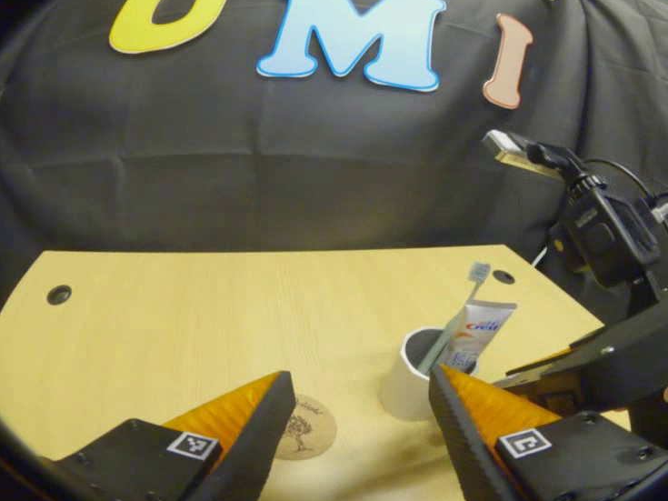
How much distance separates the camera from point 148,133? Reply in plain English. The z-distance from the camera to point 148,133 is 52.9 centimeters.
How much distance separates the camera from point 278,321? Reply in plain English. The z-distance from the camera to point 278,321 is 43.8 centimeters.
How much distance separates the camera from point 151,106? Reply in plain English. The z-distance from the camera to point 151,106 is 49.4 centimeters.
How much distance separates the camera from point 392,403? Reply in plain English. The z-distance from the camera to point 392,403 is 29.9 centimeters.
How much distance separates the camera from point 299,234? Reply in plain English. The z-distance from the camera to point 299,234 is 76.0 centimeters.
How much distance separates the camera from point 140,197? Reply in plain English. The z-distance from the camera to point 140,197 is 60.7 centimeters.
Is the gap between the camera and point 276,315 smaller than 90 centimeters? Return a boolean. True
